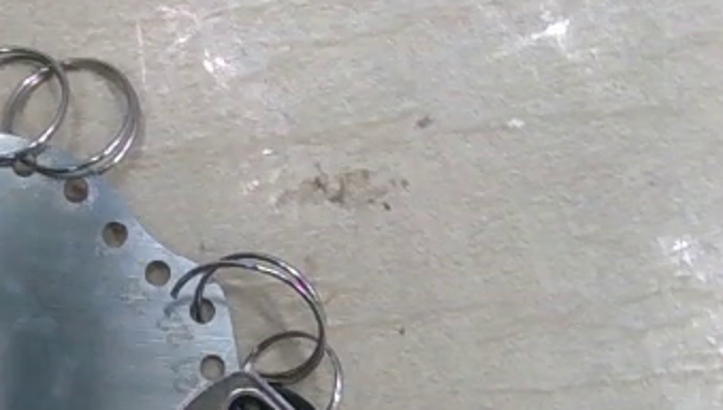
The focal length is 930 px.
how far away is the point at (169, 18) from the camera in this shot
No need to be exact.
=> 0.17 m.
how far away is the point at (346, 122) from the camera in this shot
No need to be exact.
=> 0.17 m.
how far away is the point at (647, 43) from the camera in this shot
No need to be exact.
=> 0.18 m.
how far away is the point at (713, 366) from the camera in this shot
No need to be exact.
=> 0.17 m.
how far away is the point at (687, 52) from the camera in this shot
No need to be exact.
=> 0.18 m.
